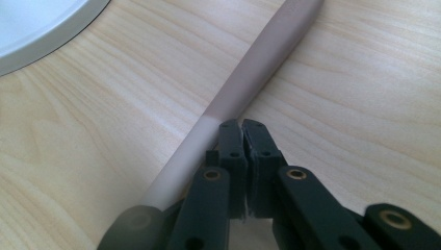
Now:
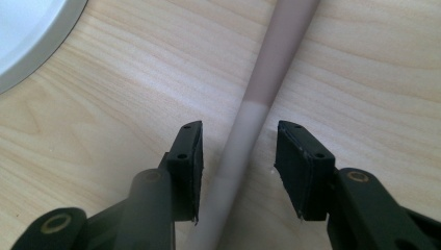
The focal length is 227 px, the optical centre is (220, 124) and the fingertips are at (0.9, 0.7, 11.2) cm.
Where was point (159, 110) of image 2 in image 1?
[124, 120]
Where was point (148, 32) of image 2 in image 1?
[136, 52]
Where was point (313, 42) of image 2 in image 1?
[285, 81]
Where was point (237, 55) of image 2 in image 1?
[212, 82]
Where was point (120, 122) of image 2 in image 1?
[82, 125]
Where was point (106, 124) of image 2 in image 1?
[68, 125]
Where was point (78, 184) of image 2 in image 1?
[12, 182]
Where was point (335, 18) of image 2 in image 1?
[308, 64]
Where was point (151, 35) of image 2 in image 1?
[138, 55]
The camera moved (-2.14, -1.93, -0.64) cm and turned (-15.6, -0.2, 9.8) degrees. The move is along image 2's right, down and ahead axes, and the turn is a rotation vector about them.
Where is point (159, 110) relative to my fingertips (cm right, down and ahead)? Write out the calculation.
Same point in image 1: (124, 120)
Lens distortion: small
Corrected for the turn = (124, 120) rotated by (15.6, 0.2, -9.8) degrees = (117, 74)
Parallax in x = 117 - 159 = -42 px
Pixels from centre = 117 - 220 = -103 px
Depth = (focal length × move right - pixels from centre × move ahead) / parallax = (227 × (-2.14) - (-103) × (-0.64)) / (-42) = (-485.78 - 65.92) / (-42) = -551.7 / (-42) = 13.1 cm
Right of the camera = (x - centre x) × depth / focal length = (159 - 220) × 13.1 / 227 = -3.5 cm
Down from the camera = (y - centre y) × depth / focal length = (110 - 124) × 13.1 / 227 = -0.8 cm
From the fingertips = (right, down, depth) - fingertips = (-3.5, -0.8, 13.1) - (0.9, 0.7, 11.2) = (-4.4, -1.5, 1.9) cm
Between the fingers? no
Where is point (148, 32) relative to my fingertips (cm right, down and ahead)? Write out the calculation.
Same point in image 1: (136, 52)
Lens distortion: small
Corrected for the turn = (136, 52) rotated by (15.6, 0.2, -9.8) degrees = (108, -6)
Parallax in x = 108 - 148 = -40 px
Pixels from centre = 108 - 220 = -112 px
Depth = (focal length × move right - pixels from centre × move ahead) / parallax = (227 × (-2.14) - (-112) × (-0.64)) / (-40) = (-485.78 - 71.68) / (-40) = -557.46 / (-40) = 13.9 cm
Right of the camera = (x - centre x) × depth / focal length = (148 - 220) × 13.9 / 227 = -4.4 cm
Down from the camera = (y - centre y) × depth / focal length = (32 - 124) × 13.9 / 227 = -5.6 cm
From the fingertips = (right, down, depth) - fingertips = (-4.4, -5.6, 13.9) - (0.9, 0.7, 11.2) = (-5.3, -6.3, 2.7) cm
Between the fingers? no
